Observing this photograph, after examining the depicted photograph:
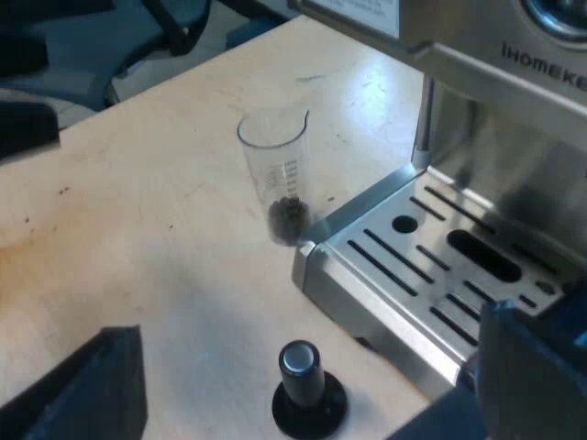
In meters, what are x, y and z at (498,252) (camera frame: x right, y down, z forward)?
(0.133, 0.015, 0.382)

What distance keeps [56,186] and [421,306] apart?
0.401m

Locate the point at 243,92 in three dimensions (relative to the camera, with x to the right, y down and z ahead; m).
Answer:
(-0.068, -0.161, 0.653)

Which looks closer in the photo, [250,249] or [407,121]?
[250,249]

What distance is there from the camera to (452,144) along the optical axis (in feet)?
1.333

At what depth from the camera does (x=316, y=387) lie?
339mm

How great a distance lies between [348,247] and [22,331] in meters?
0.271

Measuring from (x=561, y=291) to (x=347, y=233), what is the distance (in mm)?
145

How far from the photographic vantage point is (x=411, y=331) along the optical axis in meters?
0.350

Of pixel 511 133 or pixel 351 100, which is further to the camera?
pixel 351 100

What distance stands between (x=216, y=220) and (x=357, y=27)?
292mm

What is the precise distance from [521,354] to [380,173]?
44.7 centimetres

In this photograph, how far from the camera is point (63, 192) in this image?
0.566 m

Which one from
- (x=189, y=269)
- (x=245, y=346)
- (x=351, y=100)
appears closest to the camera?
(x=245, y=346)

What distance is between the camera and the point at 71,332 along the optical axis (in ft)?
1.463

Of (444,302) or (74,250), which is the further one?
(74,250)

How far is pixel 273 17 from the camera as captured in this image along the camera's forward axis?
7.279 ft

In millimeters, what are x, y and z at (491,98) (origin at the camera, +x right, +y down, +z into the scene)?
(71, -50, 212)

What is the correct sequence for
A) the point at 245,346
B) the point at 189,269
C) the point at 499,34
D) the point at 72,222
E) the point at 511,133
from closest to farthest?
the point at 499,34 → the point at 511,133 → the point at 245,346 → the point at 189,269 → the point at 72,222

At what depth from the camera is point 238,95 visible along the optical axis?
25.59 inches

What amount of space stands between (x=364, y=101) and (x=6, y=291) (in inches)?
15.61

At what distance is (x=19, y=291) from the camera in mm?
483

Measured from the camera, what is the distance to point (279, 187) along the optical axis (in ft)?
1.402
